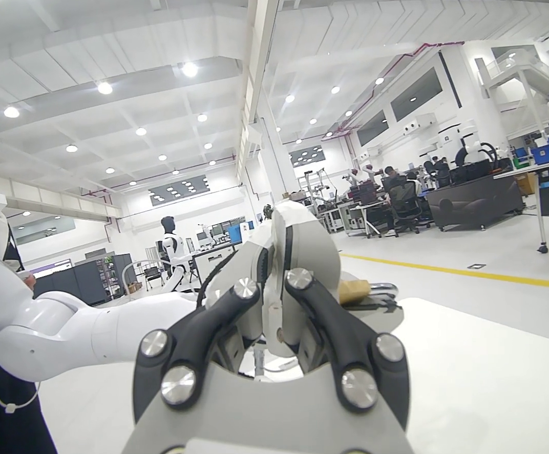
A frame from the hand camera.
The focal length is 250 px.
Prompt: Can you measure the point at 521,248 to the point at 9,175? [m]
Response: Estimated: 7.61 metres.

Prompt: Straight-line distance, the point at 261,400 to the point at 426,30? [m]
Response: About 5.44 metres, straight-line.

Prompt: Which is the more faraway one, the point at 335,118 or the point at 58,69?
Response: My answer is the point at 335,118.

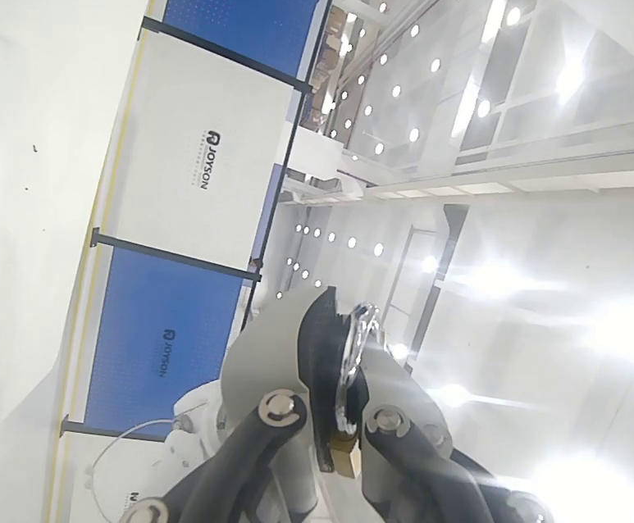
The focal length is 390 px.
Prompt: Can you measure the point at 627,173 to the point at 513,430? [m]
Response: Estimated: 3.34 metres.

Prompt: Straight-line distance, the point at 581,493 to the point at 114,20? [m]
Response: About 5.69 metres, straight-line.

Prompt: Which is the more faraway one, the point at 580,90 or the point at 114,20?
Response: My answer is the point at 580,90.

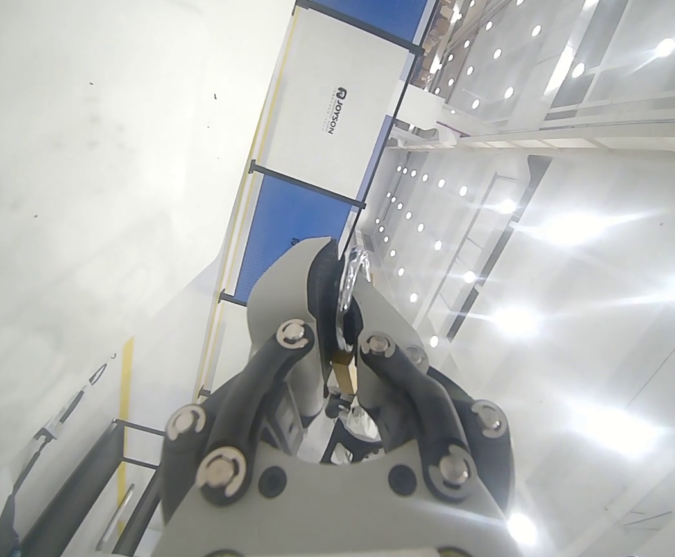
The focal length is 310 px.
Prompt: Can you measure the point at 288,190 to the point at 486,42? [m]
Response: Estimated: 5.60 metres.

Prompt: Straight-line distance, the point at 600,542 to the point at 104,457? [m]
Response: About 6.39 metres, straight-line.

Prompt: Which is the more faraway one, the point at 104,457 or the point at 600,542?
Response: My answer is the point at 600,542.

